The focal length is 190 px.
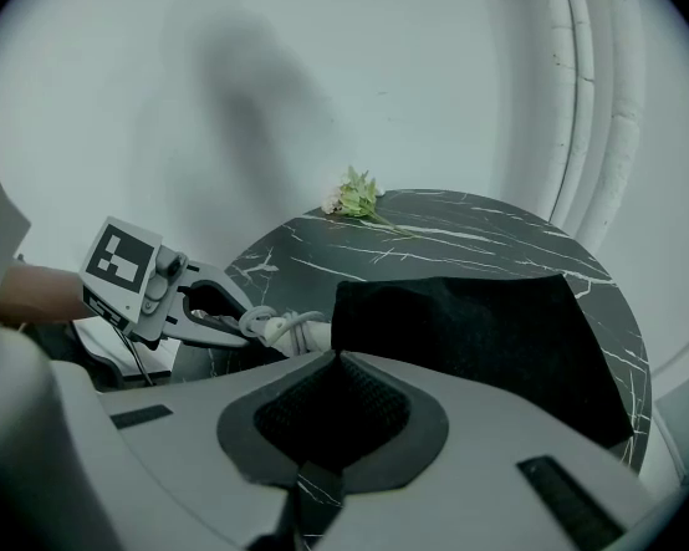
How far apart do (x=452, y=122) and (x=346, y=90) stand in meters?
0.36

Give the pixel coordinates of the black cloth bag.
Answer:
(478, 332)

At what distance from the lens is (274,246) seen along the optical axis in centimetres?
41.5

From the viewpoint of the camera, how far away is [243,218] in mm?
480

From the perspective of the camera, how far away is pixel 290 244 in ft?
1.34

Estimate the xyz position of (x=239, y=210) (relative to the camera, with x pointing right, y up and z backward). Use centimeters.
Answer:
(-29.4, 17.9, -46.5)

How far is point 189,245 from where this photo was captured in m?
0.46

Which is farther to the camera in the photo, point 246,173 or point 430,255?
point 246,173

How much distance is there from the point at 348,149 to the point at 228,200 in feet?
1.19

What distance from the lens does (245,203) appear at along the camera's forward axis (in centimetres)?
46.0

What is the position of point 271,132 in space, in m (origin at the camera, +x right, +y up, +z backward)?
(-0.183, 0.359, -0.380)

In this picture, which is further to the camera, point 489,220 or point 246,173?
point 246,173

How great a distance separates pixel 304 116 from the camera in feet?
1.24

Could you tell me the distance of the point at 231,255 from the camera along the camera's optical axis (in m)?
0.53

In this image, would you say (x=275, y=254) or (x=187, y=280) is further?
(x=275, y=254)

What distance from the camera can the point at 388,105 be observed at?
40.2 cm

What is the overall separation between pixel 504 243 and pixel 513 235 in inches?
1.73

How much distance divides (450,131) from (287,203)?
58.4cm
